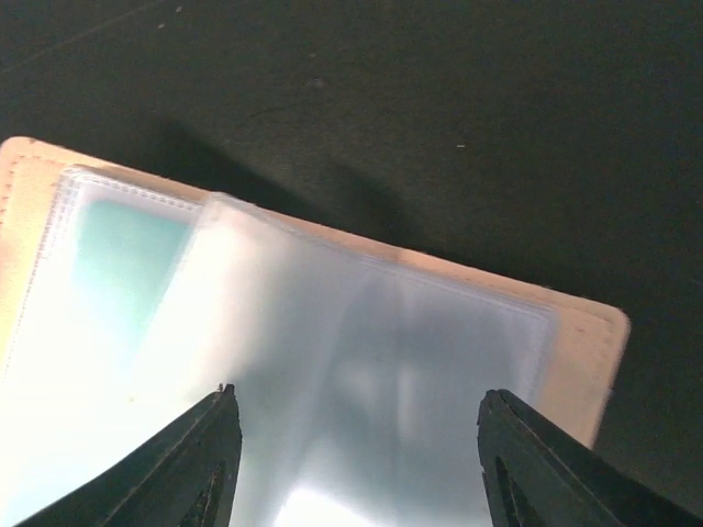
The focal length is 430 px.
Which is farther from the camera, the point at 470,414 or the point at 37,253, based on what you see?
the point at 37,253

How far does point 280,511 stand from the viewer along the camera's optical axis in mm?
121

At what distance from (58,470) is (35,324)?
0.046m

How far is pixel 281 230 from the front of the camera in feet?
0.396

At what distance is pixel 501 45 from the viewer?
4.61 inches

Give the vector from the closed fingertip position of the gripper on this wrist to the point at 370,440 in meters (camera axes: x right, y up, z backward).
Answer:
(0.004, -0.016, -0.024)

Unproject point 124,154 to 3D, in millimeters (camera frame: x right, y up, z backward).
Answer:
(-72, 36, -138)

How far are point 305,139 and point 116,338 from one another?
8.2 cm

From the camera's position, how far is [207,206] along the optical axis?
0.403ft

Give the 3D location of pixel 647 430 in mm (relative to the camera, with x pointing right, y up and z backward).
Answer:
(78, -43, -110)

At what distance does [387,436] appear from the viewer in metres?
0.119

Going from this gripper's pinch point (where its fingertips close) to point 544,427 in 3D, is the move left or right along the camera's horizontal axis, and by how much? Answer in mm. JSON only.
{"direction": "right", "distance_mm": 30}

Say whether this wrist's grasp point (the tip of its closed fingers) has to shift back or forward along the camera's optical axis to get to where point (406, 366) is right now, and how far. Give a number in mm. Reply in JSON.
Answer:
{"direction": "forward", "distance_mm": 23}

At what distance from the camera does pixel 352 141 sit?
125 millimetres

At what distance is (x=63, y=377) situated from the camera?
131mm

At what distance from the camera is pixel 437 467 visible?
0.384 ft

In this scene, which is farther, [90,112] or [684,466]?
[90,112]

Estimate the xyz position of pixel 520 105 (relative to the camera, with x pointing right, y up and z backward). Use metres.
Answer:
(0.047, 0.043, -0.116)

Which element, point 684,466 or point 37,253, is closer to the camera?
point 684,466

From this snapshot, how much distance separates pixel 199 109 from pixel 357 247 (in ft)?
0.219

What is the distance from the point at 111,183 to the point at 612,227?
144 millimetres

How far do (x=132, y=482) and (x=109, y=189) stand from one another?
101 mm

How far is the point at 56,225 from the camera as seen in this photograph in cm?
13.3

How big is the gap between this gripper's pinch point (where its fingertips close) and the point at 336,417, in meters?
0.027

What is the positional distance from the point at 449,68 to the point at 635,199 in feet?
0.199
